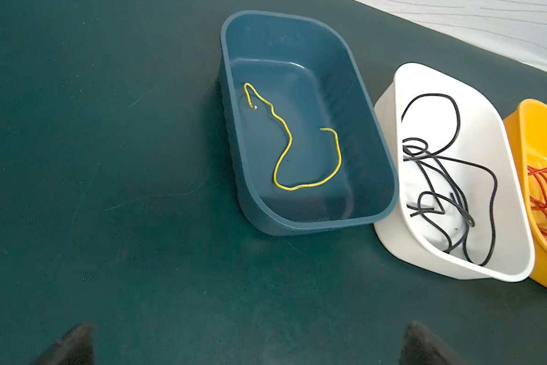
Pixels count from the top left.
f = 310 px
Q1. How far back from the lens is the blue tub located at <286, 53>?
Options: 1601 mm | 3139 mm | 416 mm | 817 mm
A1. 416 mm

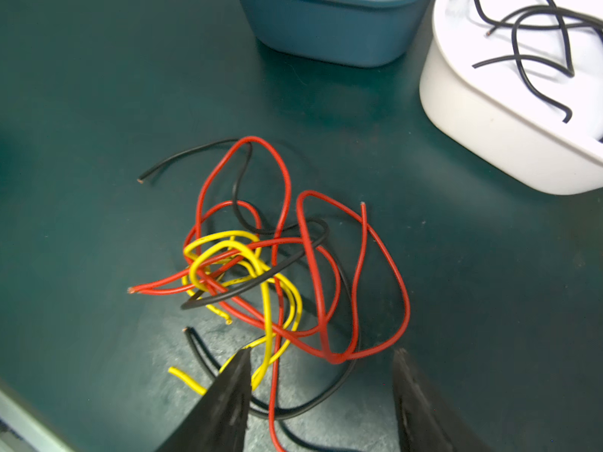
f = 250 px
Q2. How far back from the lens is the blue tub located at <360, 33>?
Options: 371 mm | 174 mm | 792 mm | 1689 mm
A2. 174 mm

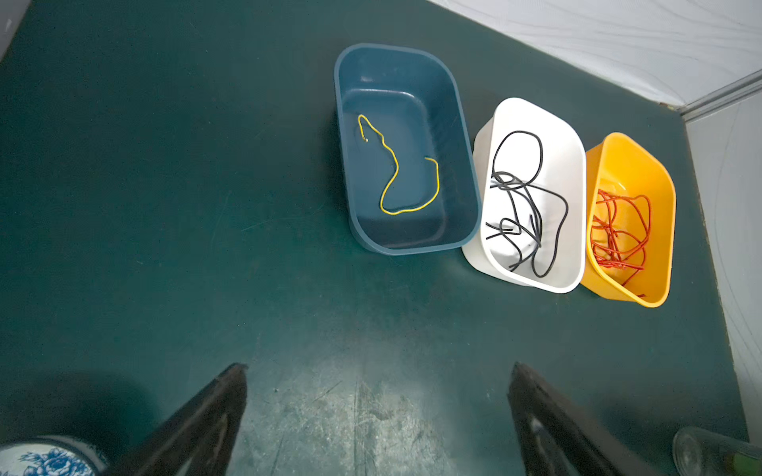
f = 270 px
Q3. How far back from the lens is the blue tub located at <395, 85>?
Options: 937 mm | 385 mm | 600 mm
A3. 385 mm

